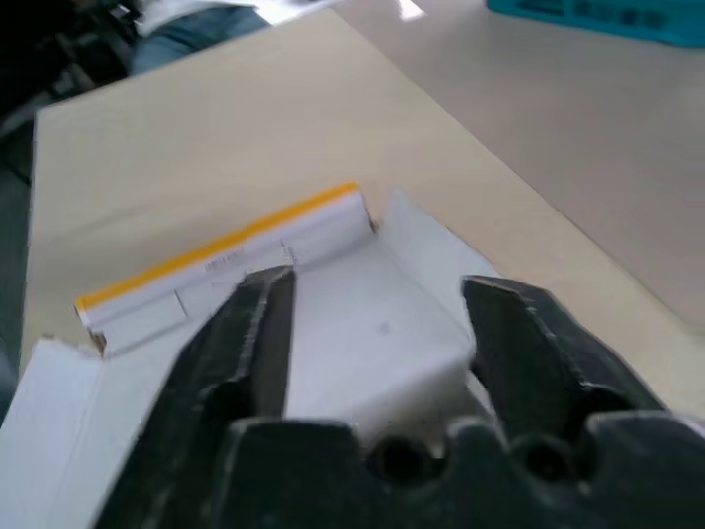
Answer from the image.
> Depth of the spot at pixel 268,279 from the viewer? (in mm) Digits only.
85
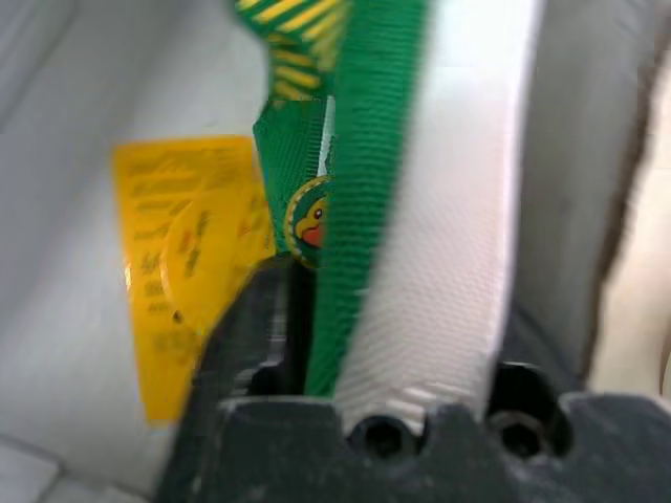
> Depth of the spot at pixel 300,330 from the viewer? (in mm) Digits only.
68
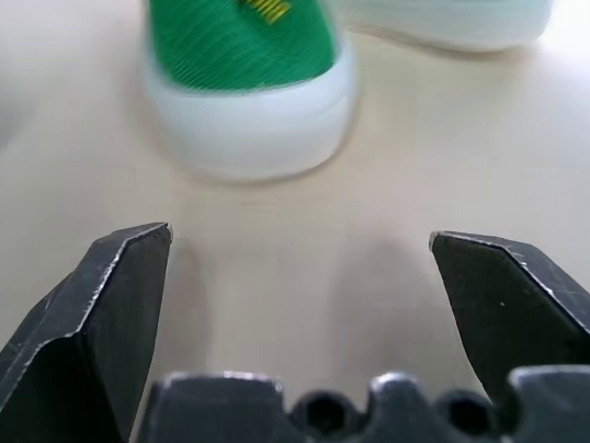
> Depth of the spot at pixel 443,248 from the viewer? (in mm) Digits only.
99
